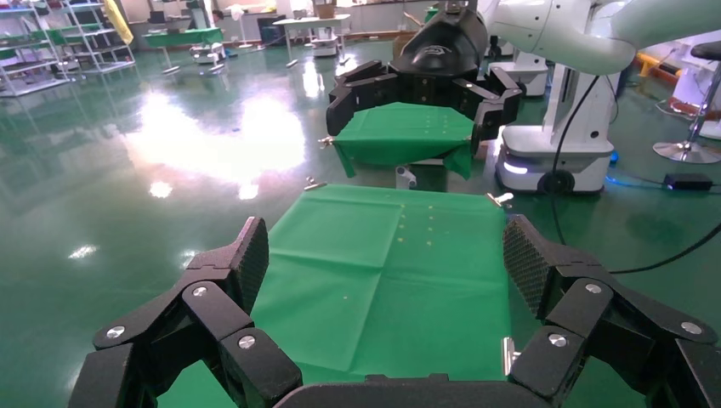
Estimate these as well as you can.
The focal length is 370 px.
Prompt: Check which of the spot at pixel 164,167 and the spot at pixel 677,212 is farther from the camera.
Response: The spot at pixel 164,167.

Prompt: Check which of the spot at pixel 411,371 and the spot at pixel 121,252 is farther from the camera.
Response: The spot at pixel 121,252.

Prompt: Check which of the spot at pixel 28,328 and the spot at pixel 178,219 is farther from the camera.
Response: The spot at pixel 178,219.

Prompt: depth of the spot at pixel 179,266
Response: 2.03 m.

